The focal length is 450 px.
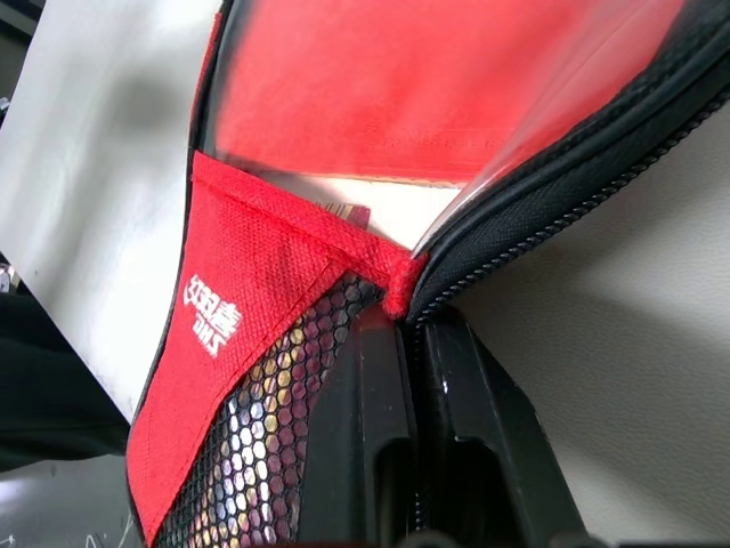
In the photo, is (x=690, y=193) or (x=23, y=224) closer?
(x=690, y=193)

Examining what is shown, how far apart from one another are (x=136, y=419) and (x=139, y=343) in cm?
6.7

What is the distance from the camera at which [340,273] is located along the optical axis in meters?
0.102

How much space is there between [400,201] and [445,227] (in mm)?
46

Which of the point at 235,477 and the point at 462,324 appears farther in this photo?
the point at 235,477

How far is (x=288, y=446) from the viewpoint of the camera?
0.103m

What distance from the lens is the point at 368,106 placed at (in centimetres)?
13.0

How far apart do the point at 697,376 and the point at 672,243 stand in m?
0.025

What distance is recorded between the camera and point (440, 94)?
0.371 feet

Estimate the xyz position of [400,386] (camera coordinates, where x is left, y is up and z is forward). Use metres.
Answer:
(-0.006, -0.016, 0.066)

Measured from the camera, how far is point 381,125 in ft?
0.413

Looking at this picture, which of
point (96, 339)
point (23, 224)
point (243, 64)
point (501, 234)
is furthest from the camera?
point (23, 224)

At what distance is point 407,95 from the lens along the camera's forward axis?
12.1cm

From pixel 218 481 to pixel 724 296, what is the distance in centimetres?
12.1

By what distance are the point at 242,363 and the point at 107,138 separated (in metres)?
0.263

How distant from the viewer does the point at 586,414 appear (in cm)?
9.1

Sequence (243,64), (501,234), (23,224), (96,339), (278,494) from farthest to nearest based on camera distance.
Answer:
(23,224)
(96,339)
(243,64)
(278,494)
(501,234)

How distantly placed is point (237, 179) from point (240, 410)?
65 millimetres

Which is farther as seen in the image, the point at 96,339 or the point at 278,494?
the point at 96,339

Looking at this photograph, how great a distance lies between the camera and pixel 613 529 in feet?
0.281

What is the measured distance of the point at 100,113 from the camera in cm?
32.7

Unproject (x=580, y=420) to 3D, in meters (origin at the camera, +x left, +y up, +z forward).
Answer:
(-0.045, -0.030, 0.092)

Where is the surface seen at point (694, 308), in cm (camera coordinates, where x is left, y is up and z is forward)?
(-6.3, -0.7, 8.4)
